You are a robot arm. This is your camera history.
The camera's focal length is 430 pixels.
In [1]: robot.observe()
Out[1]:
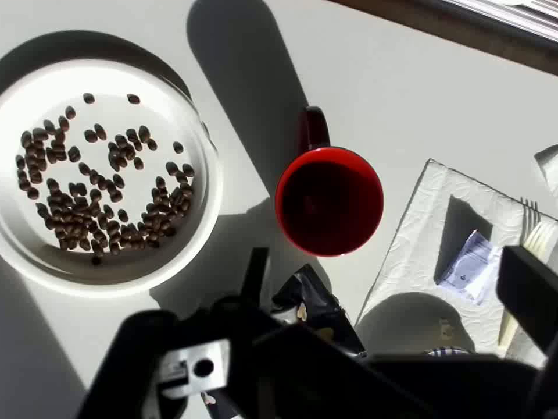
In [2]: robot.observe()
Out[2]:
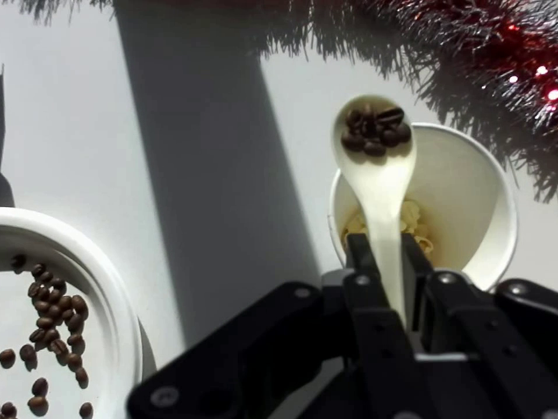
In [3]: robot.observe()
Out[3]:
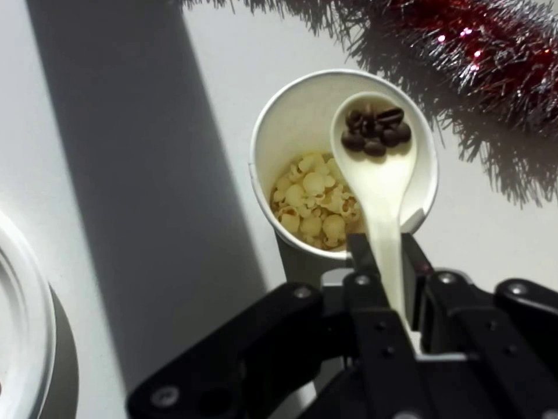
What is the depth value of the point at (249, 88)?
31.5 cm

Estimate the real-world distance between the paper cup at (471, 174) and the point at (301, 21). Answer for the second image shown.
22.2 cm

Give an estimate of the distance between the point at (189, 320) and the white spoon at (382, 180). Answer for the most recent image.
16.9 cm

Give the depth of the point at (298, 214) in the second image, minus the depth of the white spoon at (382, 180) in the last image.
14.0 cm

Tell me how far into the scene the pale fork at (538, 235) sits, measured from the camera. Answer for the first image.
46.3 cm

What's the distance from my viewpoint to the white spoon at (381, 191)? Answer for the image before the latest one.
16.4 cm

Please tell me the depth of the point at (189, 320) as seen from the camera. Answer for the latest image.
27.8 cm

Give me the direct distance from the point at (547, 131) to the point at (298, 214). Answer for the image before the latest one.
19.2 cm

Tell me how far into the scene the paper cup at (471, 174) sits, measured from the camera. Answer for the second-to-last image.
19.3 cm

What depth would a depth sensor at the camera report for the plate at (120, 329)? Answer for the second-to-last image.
27.9 cm

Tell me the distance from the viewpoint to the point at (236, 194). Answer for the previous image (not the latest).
31.6 cm

